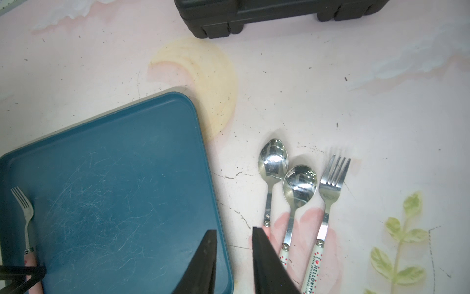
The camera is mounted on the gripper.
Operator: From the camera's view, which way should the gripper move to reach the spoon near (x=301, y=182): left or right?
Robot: right
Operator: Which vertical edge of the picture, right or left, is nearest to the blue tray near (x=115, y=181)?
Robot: left
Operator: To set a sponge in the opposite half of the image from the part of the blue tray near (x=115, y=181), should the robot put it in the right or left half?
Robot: right
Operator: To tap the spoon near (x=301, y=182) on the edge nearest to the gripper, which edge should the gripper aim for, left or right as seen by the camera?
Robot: left
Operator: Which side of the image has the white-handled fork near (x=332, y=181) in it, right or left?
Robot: right
